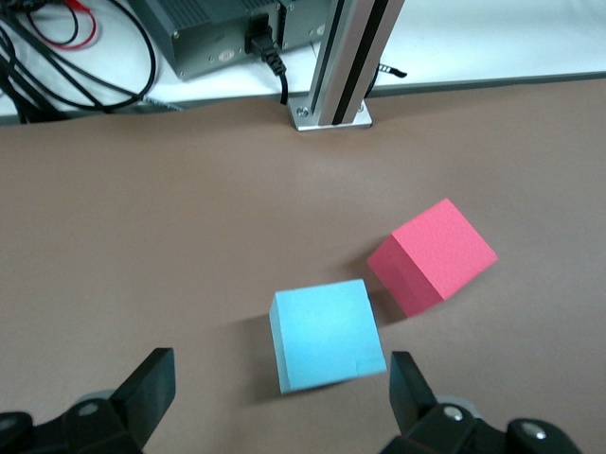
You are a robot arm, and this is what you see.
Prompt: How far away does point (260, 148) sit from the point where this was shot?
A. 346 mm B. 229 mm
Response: A. 346 mm

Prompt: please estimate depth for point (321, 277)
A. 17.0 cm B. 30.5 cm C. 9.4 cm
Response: B. 30.5 cm

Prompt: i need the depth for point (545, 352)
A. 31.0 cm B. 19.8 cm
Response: A. 31.0 cm

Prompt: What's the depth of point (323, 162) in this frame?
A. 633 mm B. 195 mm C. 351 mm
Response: C. 351 mm

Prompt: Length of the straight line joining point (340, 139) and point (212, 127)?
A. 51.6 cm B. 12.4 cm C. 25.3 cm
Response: B. 12.4 cm

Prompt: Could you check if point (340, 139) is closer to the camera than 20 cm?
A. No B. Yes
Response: A. No

